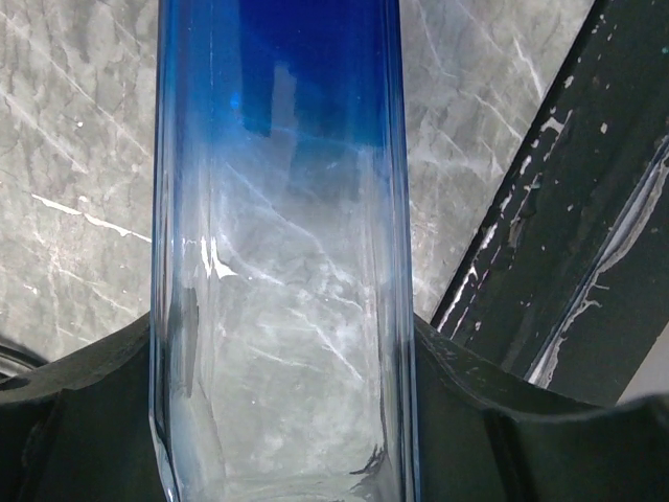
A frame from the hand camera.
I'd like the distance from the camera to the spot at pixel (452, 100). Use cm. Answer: 22.2 centimetres
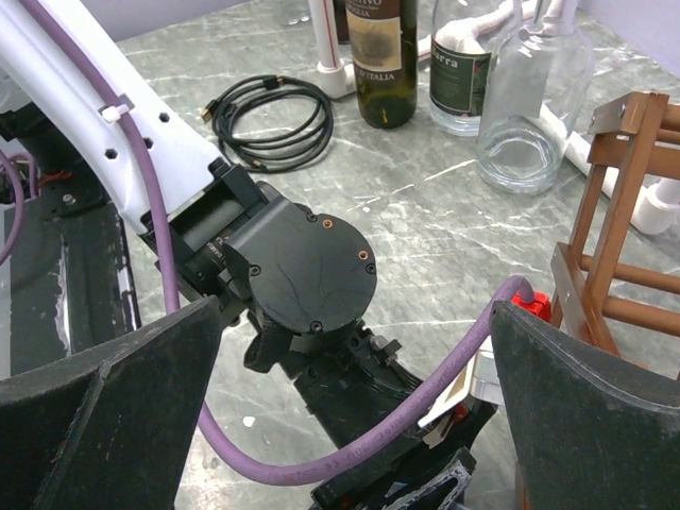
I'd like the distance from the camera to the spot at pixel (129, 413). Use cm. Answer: 9.8 centimetres
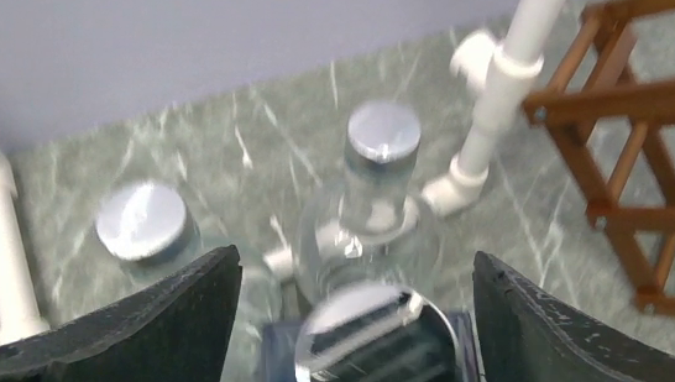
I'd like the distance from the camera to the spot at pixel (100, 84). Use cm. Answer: 49.7 centimetres
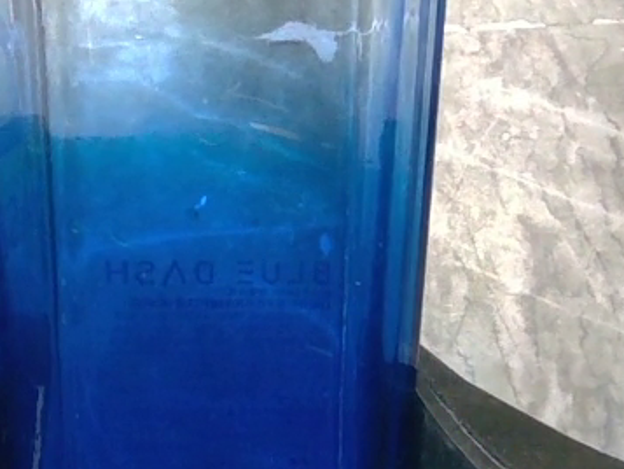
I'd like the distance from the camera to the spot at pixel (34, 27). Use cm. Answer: 9.3 centimetres
